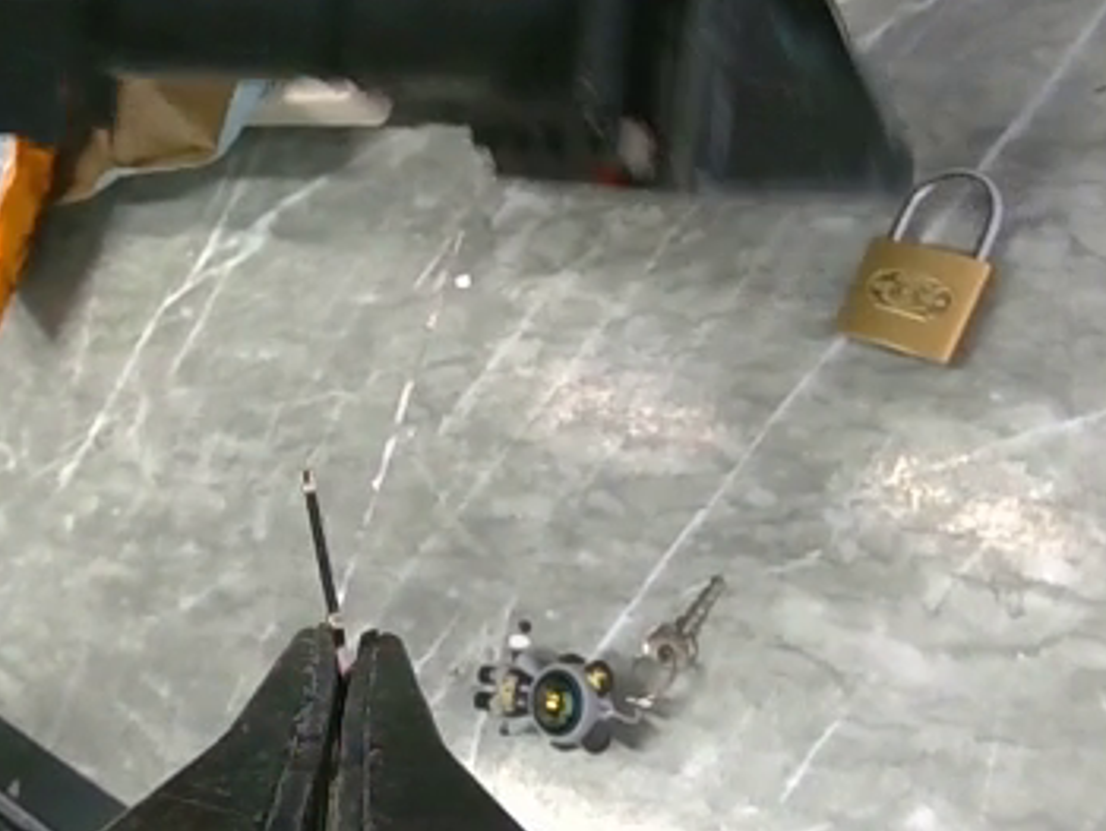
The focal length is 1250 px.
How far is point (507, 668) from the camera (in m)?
0.43
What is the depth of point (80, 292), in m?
0.64
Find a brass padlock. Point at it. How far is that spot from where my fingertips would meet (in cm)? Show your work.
Where the fingertips would meet: pixel (348, 656), depth ~ 14.9 cm
Brass padlock: pixel (914, 301), depth ~ 36.4 cm
Forward = object depth - fingertip depth = 36.4 - 14.9 = 21.5 cm
Right of the fingertips ~ 15.9 cm
Down from the fingertips ~ -7.7 cm
Total distance = sqrt(forward**2 + right**2 + down**2) = sqrt(21.5**2 + 15.9**2 + (-7.7)**2) = 27.8 cm
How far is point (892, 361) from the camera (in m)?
0.37
